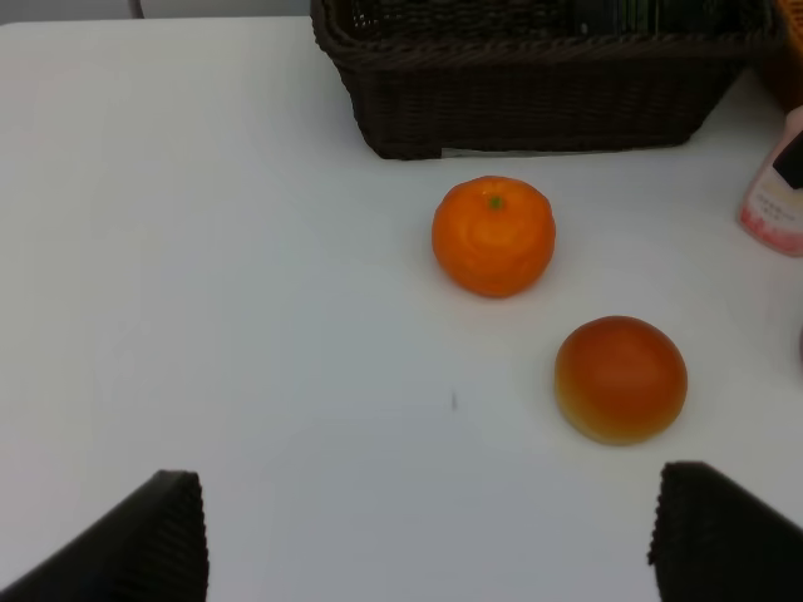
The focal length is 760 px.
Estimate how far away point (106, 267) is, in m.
0.442
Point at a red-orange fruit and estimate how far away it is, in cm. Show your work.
Pixel: (622, 380)
Edges: (555, 380), (686, 380)
Size in the image = 686 - 555 = 131 px
Actual size: about 6.1 cm
Depth = focal length * actual size / size in the image = 760 * 6.1 / 131 = 35.4 cm
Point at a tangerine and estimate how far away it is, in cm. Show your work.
Pixel: (494, 235)
Edges: (432, 237), (555, 237)
Size in the image = 555 - 432 = 123 px
Actual size: about 6.8 cm
Depth = focal length * actual size / size in the image = 760 * 6.8 / 123 = 42.0 cm
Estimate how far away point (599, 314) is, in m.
0.430
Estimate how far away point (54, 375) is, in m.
0.398
